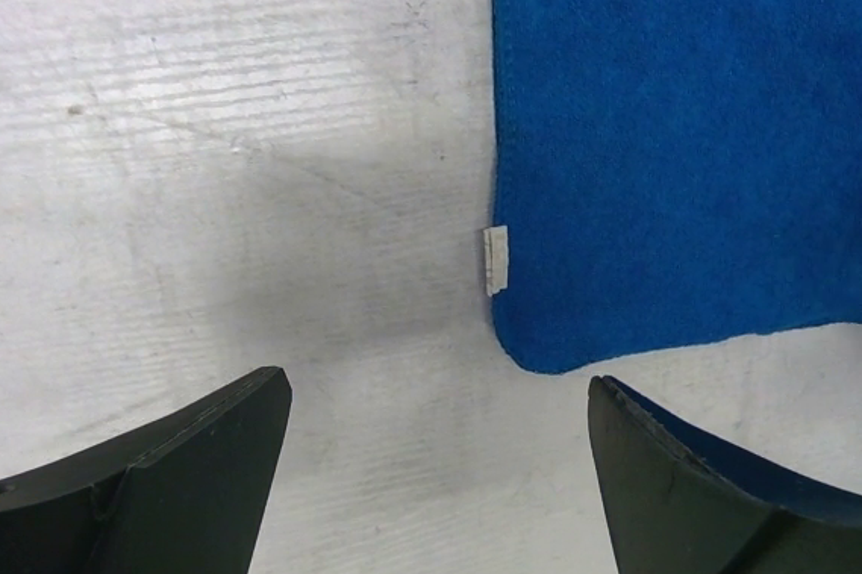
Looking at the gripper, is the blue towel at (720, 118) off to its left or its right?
right

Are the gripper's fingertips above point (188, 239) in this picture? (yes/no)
no

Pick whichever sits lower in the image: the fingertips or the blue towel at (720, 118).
the fingertips

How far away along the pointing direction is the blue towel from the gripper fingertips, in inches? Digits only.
4.9

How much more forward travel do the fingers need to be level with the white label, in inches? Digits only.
3.1

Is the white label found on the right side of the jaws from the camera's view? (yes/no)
yes

